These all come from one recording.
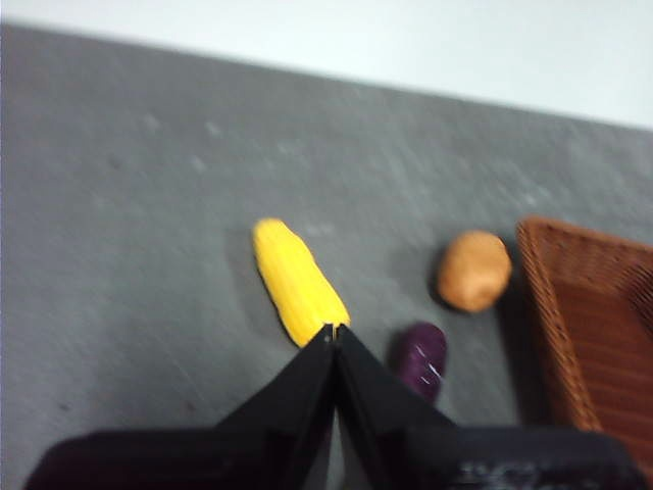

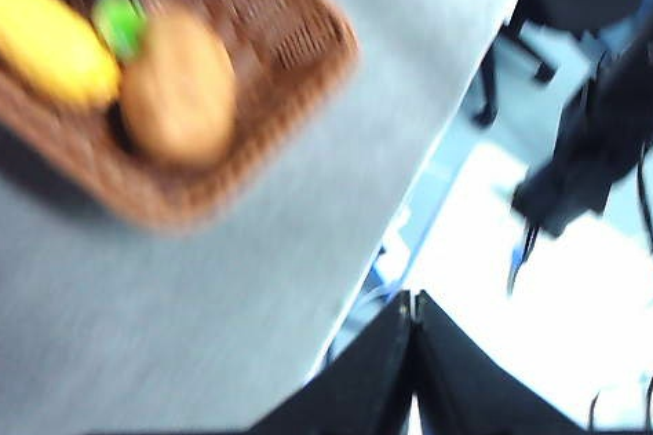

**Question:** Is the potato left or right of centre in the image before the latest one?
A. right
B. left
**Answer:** A

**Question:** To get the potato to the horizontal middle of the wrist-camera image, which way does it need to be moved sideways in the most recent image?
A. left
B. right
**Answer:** B

